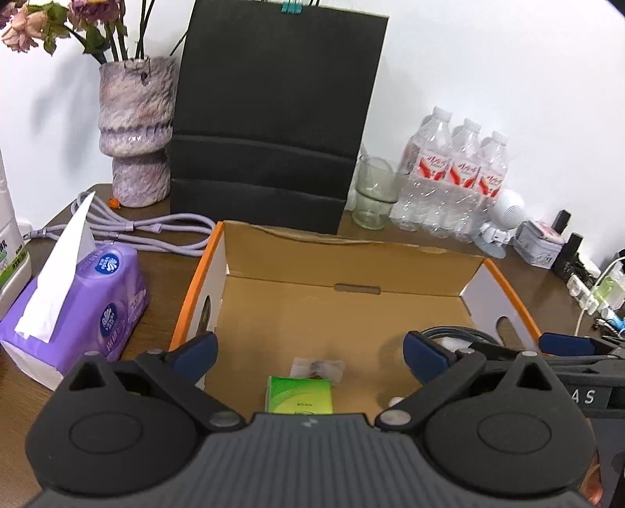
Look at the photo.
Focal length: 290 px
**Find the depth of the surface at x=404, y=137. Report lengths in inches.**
approx. 17.8 in

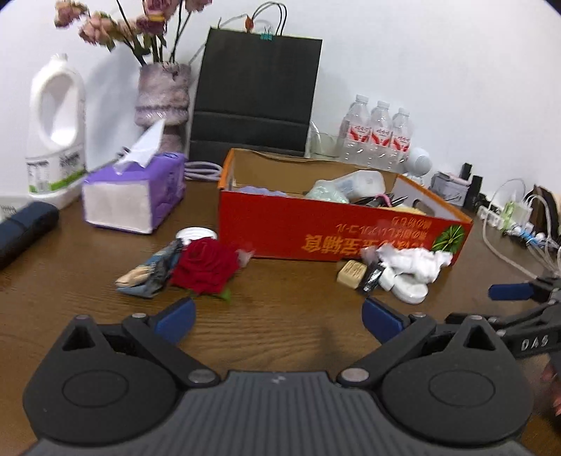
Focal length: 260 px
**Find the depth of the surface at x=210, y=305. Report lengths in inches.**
approx. 7.8 in

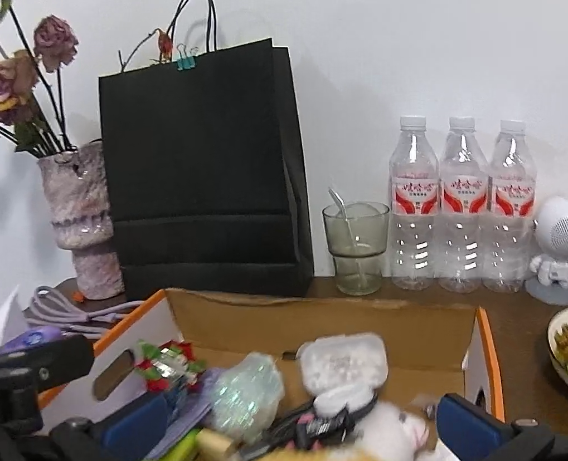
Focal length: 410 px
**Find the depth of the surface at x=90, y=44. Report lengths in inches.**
approx. 22.8 in

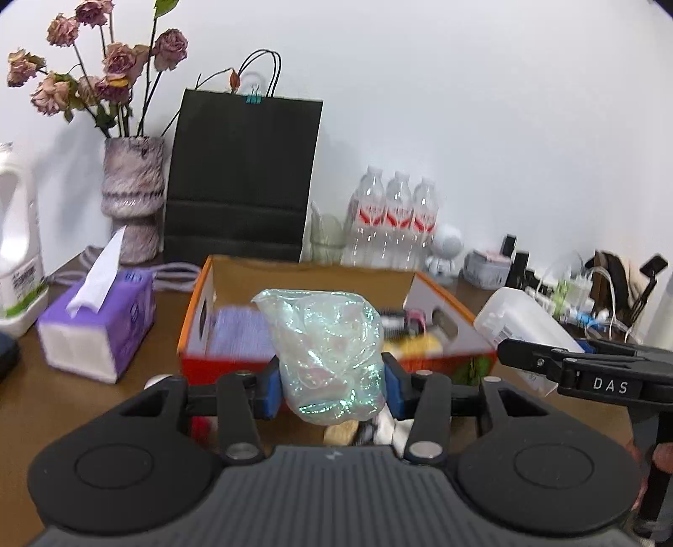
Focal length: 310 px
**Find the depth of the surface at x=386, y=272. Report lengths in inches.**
approx. 19.1 in

